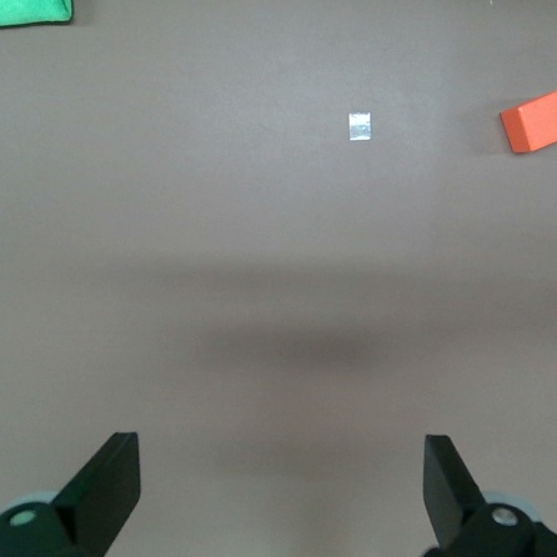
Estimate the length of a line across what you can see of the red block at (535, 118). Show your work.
Actual size ≈ 5.0 cm
Opposite edges: (529, 100), (546, 145)
Size in pixels = √((546 − 529)² + (145 − 100)²) = 48 px
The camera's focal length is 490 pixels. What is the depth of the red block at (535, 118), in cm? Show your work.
Depth = focal length × actual size / size in pixels = 490 × 5.0 / 48 = 51.0 cm
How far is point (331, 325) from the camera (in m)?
0.593
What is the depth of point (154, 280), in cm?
58.0
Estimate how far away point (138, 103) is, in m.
0.545
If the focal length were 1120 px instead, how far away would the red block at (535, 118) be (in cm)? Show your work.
Depth = focal length × actual size / size in pixels = 1120 × 5.0 / 48 = 116.7 cm
